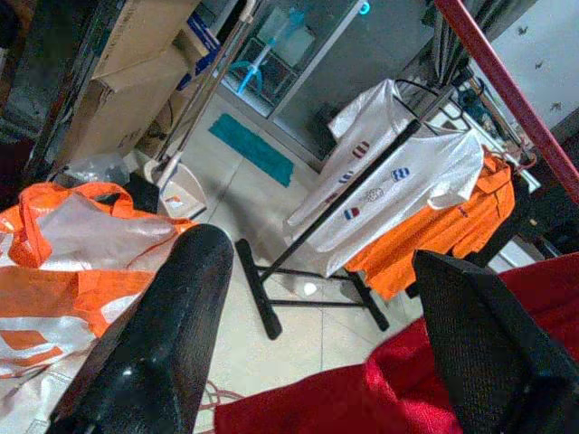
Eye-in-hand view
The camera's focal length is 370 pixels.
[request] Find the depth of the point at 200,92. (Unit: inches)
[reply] The depth is 44.0 inches.
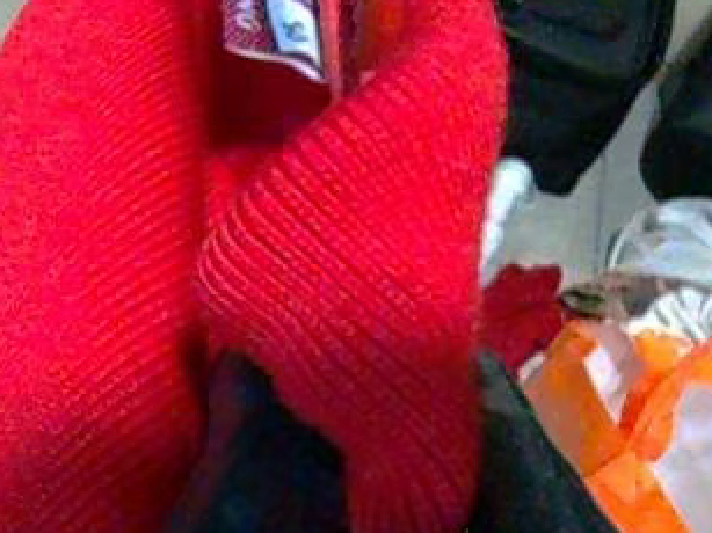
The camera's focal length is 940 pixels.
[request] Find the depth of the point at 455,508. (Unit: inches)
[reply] The depth is 2.4 inches.
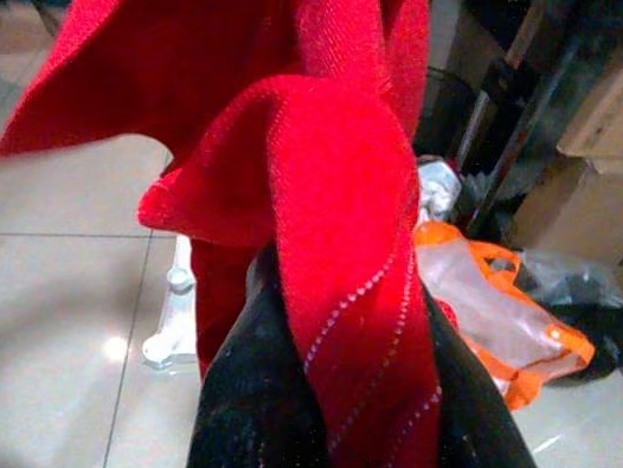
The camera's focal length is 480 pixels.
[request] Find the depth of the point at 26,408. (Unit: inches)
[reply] The depth is 34.2 inches.
